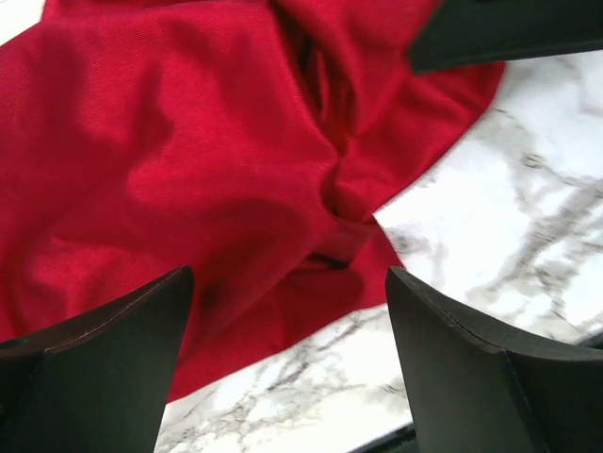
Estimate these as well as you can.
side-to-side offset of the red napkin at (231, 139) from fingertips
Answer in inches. Measured sideways from the fingers, the position of the red napkin at (231, 139) is 1.1 in left.
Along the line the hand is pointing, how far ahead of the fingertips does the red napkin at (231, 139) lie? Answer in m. The along-axis distance from the fingertips to the red napkin at (231, 139) works out to 0.064 m.
